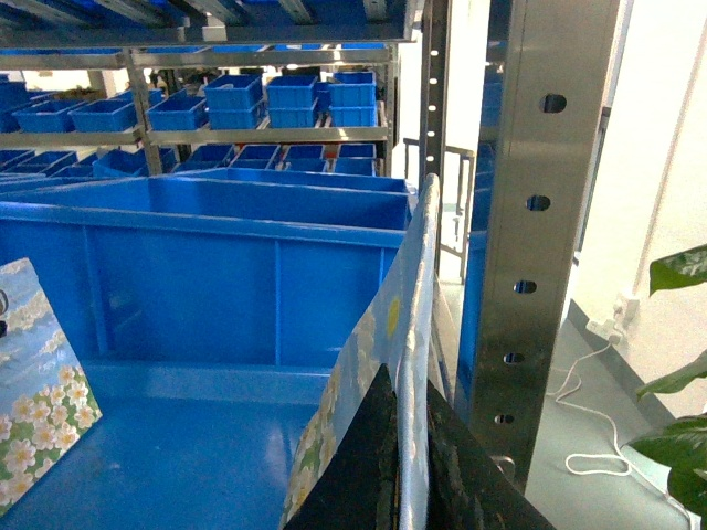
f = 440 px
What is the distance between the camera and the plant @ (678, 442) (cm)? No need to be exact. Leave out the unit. 86
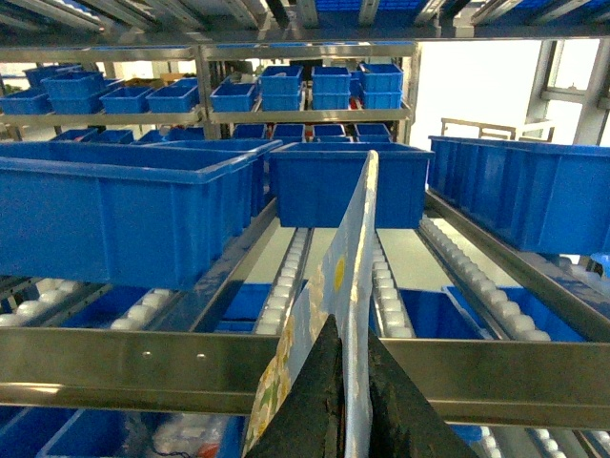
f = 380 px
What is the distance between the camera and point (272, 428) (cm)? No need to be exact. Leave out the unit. 6
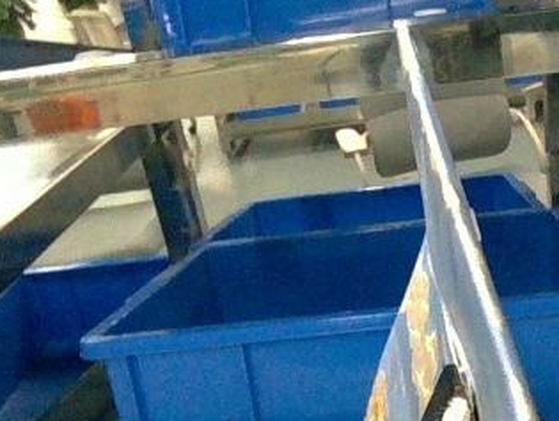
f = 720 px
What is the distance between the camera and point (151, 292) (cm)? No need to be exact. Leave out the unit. 77
